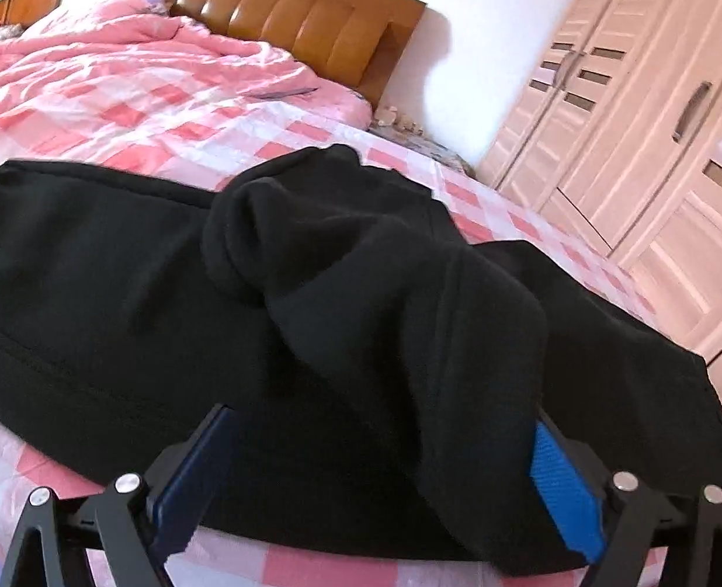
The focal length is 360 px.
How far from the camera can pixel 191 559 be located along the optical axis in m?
0.09

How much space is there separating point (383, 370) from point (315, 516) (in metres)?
0.07

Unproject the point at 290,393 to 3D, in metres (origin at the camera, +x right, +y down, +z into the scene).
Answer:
(-0.032, 0.045, 0.157)

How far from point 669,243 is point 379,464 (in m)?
0.78

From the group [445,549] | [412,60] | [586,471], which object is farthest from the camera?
[412,60]

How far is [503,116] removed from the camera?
5.028ft

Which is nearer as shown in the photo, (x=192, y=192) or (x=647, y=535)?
(x=647, y=535)

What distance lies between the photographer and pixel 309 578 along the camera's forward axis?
103 mm

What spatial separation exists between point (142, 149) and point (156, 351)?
23.2 centimetres

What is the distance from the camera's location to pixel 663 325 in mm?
514

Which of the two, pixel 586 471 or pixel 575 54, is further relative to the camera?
pixel 575 54

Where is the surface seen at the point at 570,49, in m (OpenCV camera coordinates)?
(0.842, -1.027, 1.047)

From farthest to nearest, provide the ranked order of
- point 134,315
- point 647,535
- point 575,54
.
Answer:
point 575,54 → point 134,315 → point 647,535

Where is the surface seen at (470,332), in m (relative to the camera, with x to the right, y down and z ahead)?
(0.038, 0.013, 0.121)

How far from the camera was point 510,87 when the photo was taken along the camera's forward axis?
1.43 m

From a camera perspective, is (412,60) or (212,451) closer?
(212,451)

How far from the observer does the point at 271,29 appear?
1.22 metres

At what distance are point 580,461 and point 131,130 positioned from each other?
0.44m

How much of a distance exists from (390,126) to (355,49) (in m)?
0.39

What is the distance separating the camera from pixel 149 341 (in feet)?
0.48

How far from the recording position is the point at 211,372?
14.8 centimetres

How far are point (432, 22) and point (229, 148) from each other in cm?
152.8

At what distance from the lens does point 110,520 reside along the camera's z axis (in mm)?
49
